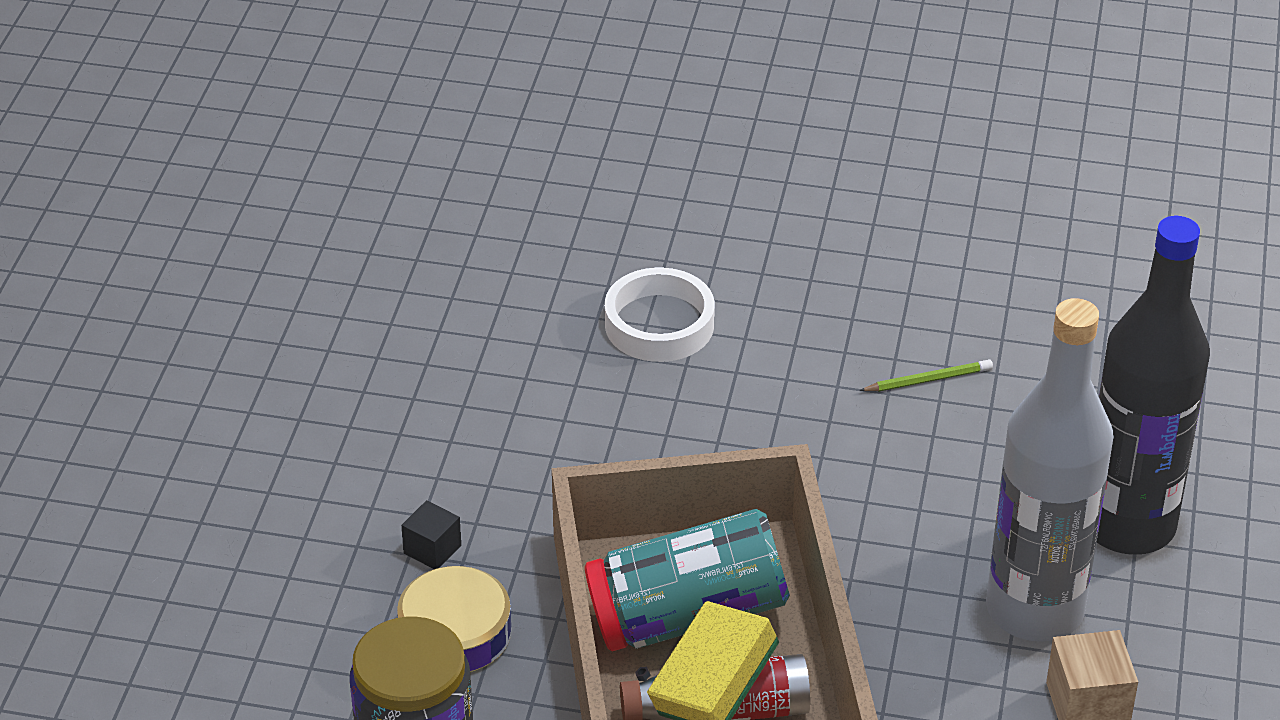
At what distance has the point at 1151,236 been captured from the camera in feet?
8.110

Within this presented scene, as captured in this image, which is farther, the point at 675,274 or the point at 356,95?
the point at 356,95

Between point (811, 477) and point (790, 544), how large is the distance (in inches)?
2.89

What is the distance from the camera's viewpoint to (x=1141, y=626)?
213.5 centimetres

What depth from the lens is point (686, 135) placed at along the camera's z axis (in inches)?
101.44

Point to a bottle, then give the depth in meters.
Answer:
(1052, 490), 2.014 meters

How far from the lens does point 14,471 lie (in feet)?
7.404

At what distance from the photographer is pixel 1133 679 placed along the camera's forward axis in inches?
79.93

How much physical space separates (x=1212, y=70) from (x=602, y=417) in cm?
74.2

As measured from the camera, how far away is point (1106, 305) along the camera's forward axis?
7.890 feet

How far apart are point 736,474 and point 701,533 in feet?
0.340

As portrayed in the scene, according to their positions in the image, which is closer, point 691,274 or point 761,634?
point 761,634

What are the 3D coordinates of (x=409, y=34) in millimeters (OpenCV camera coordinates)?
(-221, -313, 2691)

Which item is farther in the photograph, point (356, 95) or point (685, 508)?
point (356, 95)

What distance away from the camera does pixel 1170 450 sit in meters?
2.116

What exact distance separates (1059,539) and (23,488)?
824 mm

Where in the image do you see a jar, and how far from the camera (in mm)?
(410, 673), 1931 mm

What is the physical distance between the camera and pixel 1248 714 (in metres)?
2.072

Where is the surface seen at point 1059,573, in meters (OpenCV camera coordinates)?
(0.311, 0.158, 2.073)
